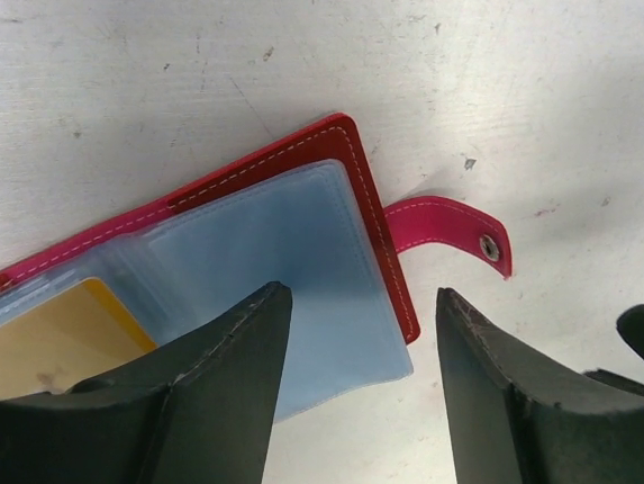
1. I'd like the distance from the camera to the surface at 410,252.
A: 30.7 inches B: 15.1 inches C: 7.5 inches D: 62.4 inches
C
2. how far away is the surface at 219,436 from the camera in this shot
A: 3.6 inches B: 2.0 inches
A
3. camera to the surface at 241,317 distance pls
A: 0.9 inches B: 2.0 inches C: 4.5 inches D: 9.8 inches
C
4. What's the length of the vector from the surface at 241,317 to the surface at 577,267?
A: 15.8 inches B: 7.7 inches
B
5. Would the surface at 418,272 be farther from the viewpoint than the surface at 90,38?
A: No B: Yes
B
6. I'm trying to tell which is farther from the camera, the surface at 577,267 or the surface at 250,306.
A: the surface at 577,267 B: the surface at 250,306
A
7. Work out how far the surface at 219,436 is from the surface at 418,272.
A: 4.8 inches B: 3.1 inches C: 7.5 inches D: 11.7 inches
A
